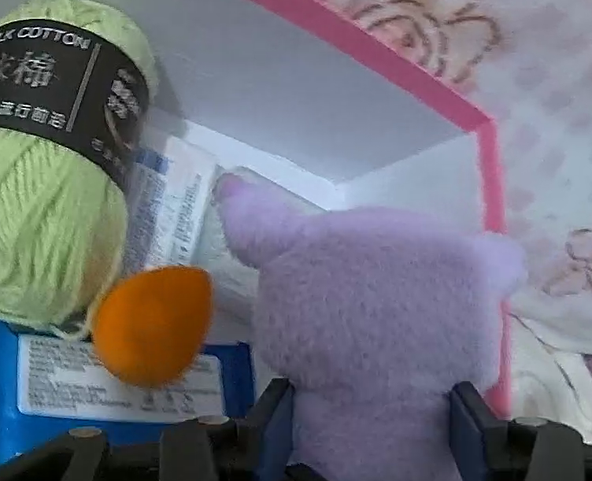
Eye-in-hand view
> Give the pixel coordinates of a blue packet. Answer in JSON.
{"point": [101, 396]}
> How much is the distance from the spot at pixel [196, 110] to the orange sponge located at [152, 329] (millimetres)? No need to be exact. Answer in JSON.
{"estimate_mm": 121}
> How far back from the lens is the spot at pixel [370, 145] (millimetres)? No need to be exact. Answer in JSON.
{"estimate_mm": 296}
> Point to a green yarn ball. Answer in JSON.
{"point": [34, 199]}
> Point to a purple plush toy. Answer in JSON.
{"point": [376, 325]}
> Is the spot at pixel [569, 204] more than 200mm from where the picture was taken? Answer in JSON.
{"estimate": true}
